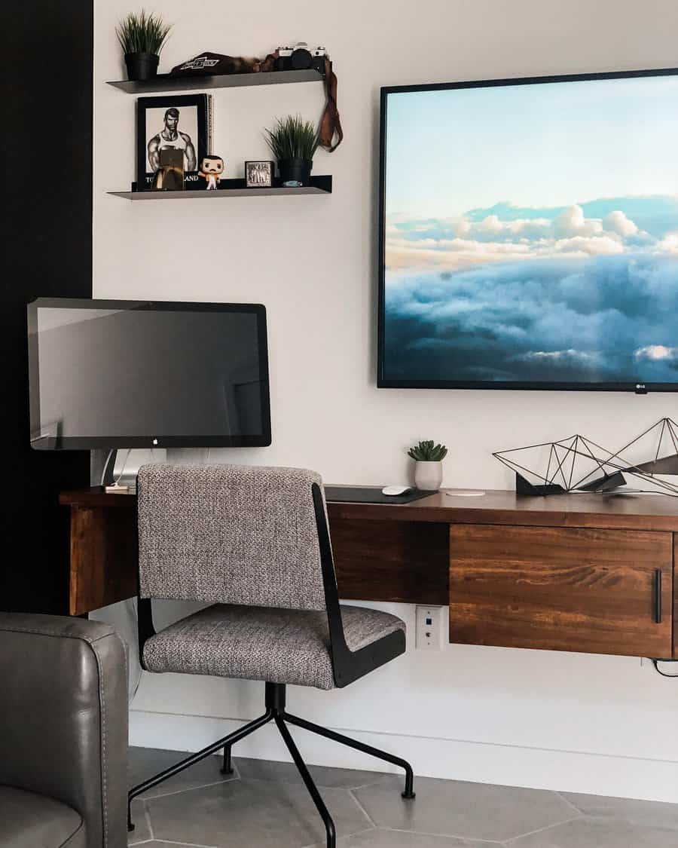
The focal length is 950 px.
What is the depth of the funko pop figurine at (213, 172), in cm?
270.1
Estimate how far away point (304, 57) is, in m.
2.63
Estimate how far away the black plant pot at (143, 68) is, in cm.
275.0
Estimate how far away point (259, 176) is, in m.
2.67
